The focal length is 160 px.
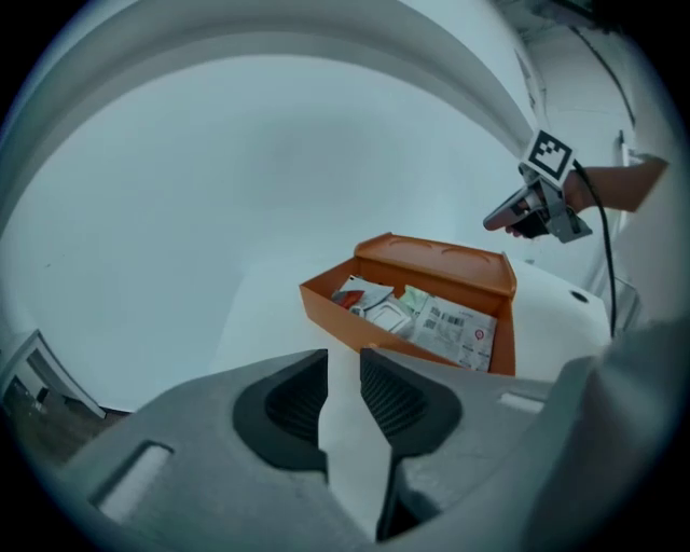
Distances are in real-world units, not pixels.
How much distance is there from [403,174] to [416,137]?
131mm

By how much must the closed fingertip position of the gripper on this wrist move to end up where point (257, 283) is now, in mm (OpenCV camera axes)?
(-208, -36, 231)

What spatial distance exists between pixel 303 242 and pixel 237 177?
219 millimetres

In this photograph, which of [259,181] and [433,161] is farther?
[433,161]

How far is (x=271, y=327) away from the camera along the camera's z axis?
249mm

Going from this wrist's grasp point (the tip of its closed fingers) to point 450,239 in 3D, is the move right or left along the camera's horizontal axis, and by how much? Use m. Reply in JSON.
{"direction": "right", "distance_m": 0.439}

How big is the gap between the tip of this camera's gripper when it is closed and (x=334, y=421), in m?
0.12

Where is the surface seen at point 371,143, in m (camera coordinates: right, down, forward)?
(0.067, -0.344, 0.355)

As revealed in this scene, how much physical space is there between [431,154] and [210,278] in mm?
751

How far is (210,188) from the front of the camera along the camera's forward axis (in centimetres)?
26.9

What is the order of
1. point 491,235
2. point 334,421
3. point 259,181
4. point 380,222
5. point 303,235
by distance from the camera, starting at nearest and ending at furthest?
point 334,421 → point 259,181 → point 303,235 → point 380,222 → point 491,235

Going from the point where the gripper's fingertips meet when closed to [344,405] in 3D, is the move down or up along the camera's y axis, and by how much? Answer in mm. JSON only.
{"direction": "down", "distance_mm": 100}

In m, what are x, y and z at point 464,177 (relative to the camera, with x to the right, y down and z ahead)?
(0.478, -0.396, 0.512)

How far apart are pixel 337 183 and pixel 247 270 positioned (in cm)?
31.7

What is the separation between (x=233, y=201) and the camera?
0.30 metres

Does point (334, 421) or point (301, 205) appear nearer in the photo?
point (334, 421)

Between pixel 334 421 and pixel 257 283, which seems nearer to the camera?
pixel 334 421

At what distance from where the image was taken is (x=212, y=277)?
347 mm

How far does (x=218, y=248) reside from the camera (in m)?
0.33

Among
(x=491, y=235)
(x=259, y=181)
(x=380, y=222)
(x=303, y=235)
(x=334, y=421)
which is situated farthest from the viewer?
(x=491, y=235)

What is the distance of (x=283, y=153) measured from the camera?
0.984 ft

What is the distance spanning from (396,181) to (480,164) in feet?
1.68

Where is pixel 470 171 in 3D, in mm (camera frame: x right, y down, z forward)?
(523, -433, 514)

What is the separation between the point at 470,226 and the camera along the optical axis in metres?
0.65

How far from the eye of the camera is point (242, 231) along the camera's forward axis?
33.8 cm

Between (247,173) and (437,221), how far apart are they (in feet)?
2.05

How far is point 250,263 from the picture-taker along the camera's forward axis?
0.38m
